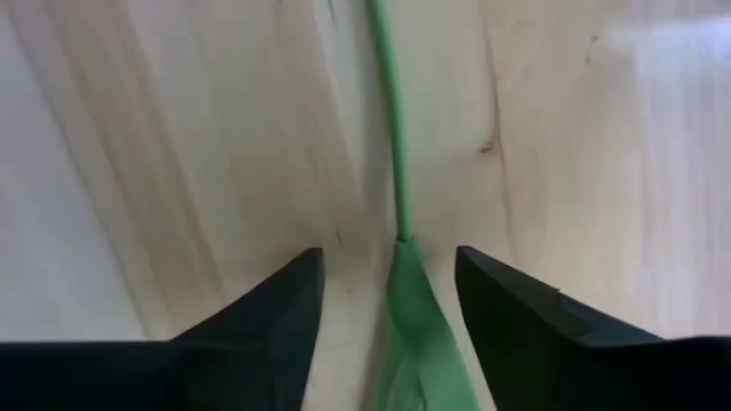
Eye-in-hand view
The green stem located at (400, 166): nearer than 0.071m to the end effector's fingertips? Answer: Yep
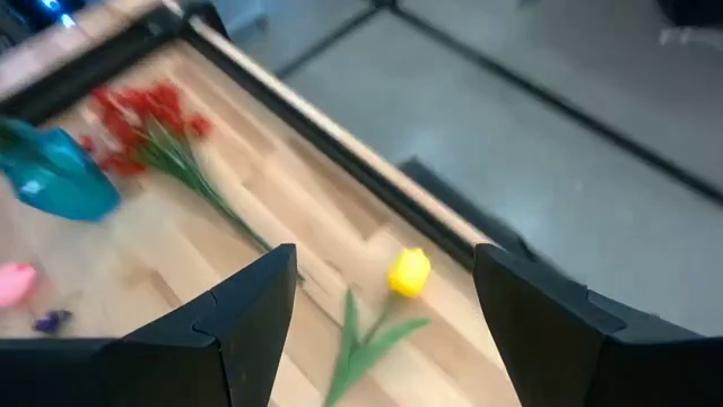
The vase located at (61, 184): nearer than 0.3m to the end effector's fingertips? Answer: Nope
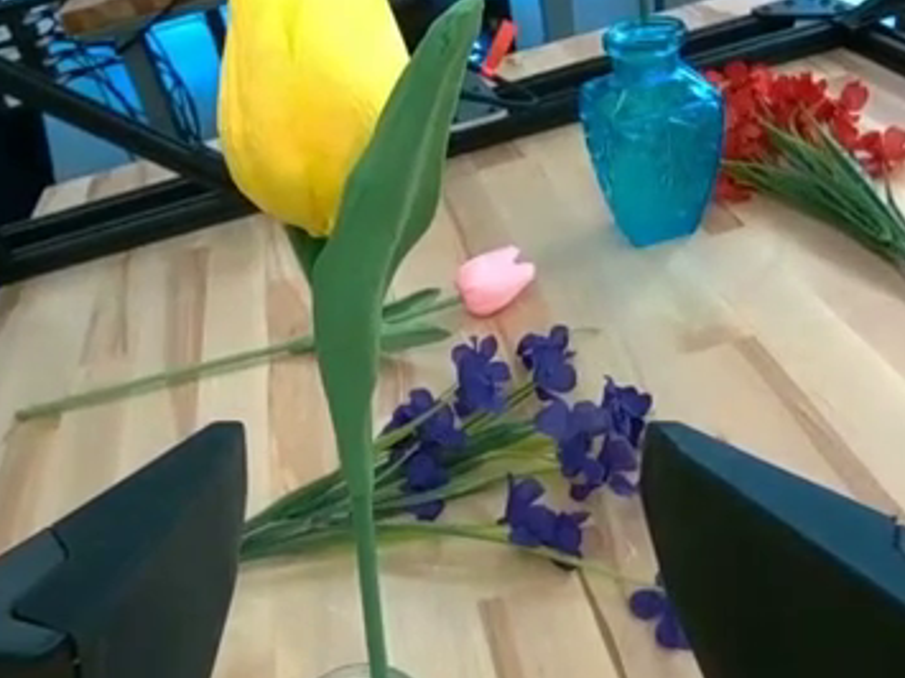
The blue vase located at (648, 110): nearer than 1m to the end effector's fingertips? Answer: Yep
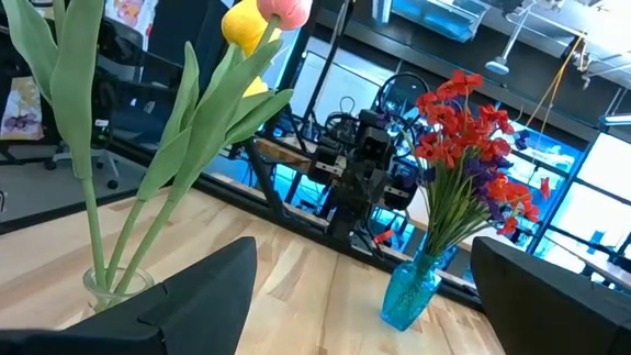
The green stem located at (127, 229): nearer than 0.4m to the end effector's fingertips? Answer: Yep
